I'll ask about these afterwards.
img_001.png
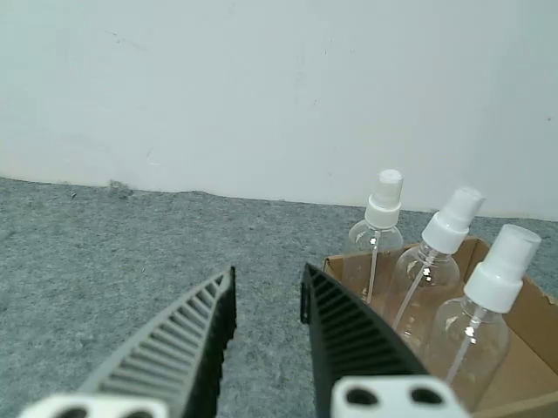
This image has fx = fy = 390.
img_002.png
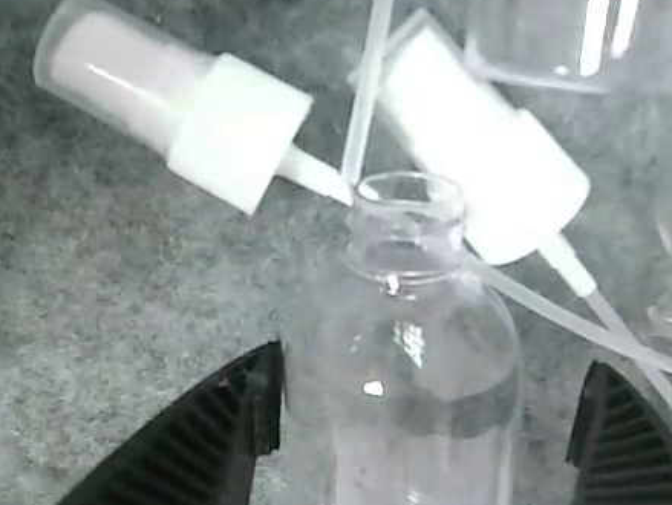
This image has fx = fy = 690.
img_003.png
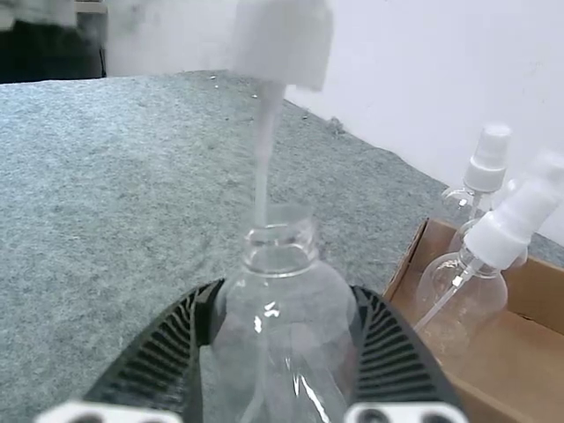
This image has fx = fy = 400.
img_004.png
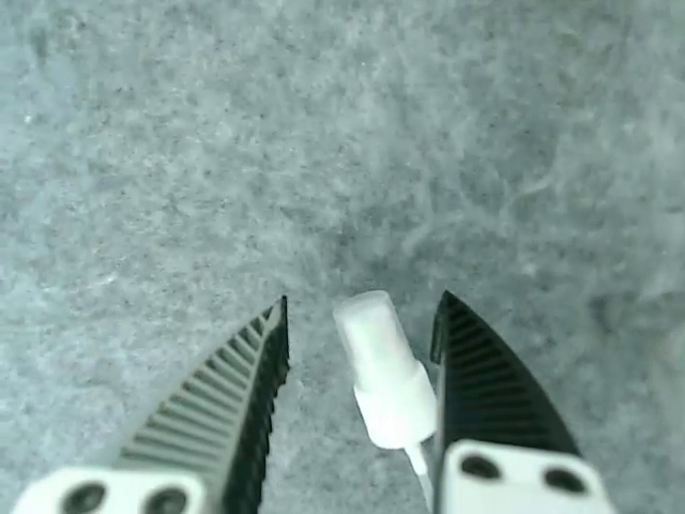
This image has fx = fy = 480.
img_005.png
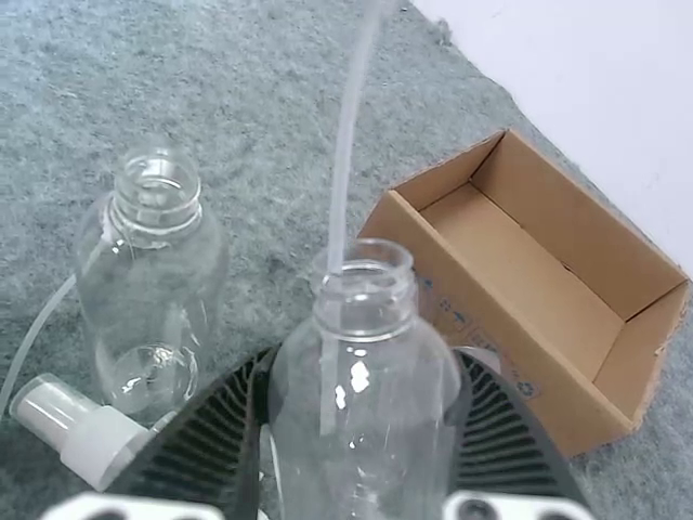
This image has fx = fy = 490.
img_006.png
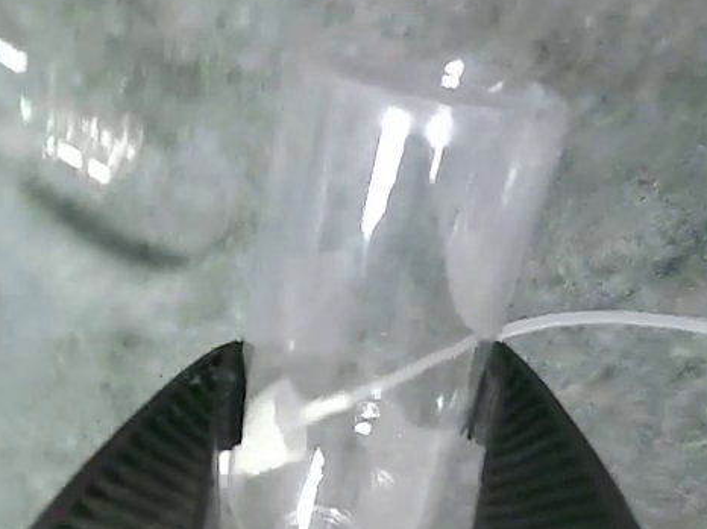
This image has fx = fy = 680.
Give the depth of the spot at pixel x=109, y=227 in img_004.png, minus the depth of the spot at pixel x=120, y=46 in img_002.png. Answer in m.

0.029 metres

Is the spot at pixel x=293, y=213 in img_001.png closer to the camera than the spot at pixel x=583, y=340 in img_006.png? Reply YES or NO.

NO

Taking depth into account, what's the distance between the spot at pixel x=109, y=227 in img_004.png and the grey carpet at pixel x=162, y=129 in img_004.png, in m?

roughly 0.031 metres

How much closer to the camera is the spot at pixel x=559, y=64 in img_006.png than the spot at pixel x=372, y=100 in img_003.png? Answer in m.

0.366 metres

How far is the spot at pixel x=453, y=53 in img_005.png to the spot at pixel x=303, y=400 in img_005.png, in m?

roughly 0.431 metres

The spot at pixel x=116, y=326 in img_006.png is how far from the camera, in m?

roughly 0.190 metres

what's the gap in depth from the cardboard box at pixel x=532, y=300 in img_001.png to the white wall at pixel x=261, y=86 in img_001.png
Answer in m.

roughly 0.150 metres

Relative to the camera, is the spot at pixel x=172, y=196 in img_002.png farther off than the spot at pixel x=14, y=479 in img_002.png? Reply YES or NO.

NO

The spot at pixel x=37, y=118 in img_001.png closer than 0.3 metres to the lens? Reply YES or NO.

NO

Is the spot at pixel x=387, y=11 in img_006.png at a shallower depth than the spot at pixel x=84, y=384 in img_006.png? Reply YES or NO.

YES

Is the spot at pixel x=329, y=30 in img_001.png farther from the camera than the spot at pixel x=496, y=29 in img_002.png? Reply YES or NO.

YES

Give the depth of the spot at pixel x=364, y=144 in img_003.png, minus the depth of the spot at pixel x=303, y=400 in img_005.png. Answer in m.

0.395 metres

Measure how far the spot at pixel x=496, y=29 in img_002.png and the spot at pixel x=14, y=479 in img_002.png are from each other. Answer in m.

roughly 0.139 metres

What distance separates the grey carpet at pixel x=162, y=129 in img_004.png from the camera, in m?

roughly 0.130 metres

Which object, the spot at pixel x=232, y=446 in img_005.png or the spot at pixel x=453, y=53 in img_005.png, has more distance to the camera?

the spot at pixel x=453, y=53 in img_005.png

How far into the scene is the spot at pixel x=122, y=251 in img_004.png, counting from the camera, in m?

roughly 0.136 metres

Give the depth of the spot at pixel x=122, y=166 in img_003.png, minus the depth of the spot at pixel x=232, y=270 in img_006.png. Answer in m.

0.174 metres

